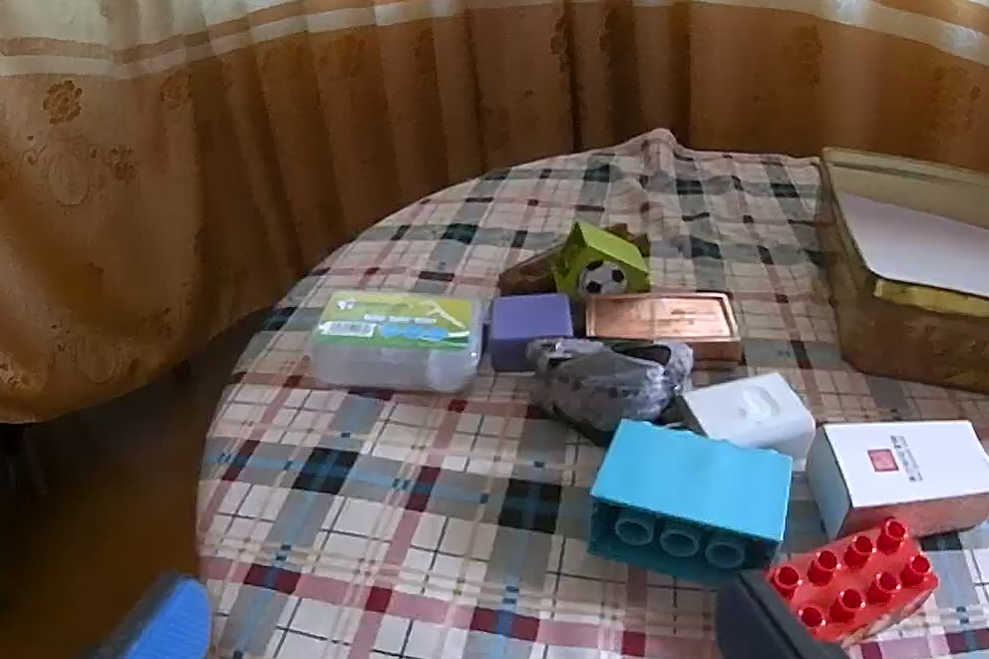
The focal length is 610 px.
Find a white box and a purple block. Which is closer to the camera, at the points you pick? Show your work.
White box: pixel (934, 479), depth ~ 16.9 cm
Purple block: pixel (529, 317), depth ~ 28.8 cm
Comparison: 16.9 < 28.8
Answer: white box
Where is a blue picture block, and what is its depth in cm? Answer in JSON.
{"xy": [685, 505], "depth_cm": 17.6}
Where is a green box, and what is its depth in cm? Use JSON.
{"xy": [596, 262], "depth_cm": 28.9}
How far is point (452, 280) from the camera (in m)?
0.353
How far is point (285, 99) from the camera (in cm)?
100.4
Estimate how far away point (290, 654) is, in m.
0.176
